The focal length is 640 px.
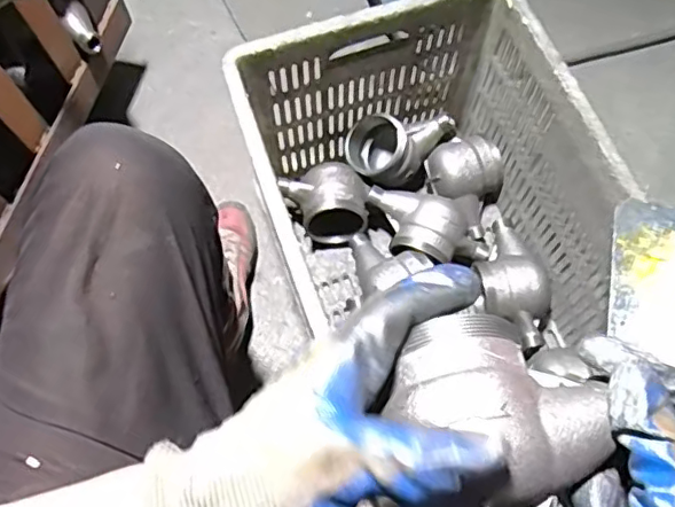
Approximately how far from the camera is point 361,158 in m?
0.832

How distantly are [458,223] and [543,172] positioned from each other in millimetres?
118

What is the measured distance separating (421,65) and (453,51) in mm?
40

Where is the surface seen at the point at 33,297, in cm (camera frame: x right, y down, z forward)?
(-17.6, 2.6, 37.2)

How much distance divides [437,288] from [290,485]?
4.48 inches

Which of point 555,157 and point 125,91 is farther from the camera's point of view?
point 125,91

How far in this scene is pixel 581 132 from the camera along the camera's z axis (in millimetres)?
614

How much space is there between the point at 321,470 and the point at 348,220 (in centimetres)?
56.1

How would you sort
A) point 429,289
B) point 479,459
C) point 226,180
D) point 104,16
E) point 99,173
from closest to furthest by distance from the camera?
point 479,459 < point 429,289 < point 99,173 < point 104,16 < point 226,180

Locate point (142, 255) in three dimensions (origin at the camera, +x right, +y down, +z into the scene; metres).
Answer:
(-0.115, 0.001, 0.377)

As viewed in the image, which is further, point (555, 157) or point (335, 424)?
point (555, 157)

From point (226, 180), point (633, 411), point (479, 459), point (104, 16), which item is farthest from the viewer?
point (226, 180)

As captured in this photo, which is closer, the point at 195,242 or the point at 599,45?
the point at 195,242

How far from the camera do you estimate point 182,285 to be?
39.1 cm

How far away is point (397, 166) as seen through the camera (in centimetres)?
78.6

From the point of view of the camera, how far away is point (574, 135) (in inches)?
24.62

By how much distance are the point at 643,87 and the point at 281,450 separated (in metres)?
0.852

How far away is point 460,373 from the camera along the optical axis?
0.932ft

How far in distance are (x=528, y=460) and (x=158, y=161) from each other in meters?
0.282

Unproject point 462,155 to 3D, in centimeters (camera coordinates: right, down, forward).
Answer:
(15.4, -12.1, 79.0)

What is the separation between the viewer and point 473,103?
0.820 metres

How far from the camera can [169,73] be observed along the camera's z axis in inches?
37.10

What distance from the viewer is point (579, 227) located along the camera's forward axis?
2.229 feet
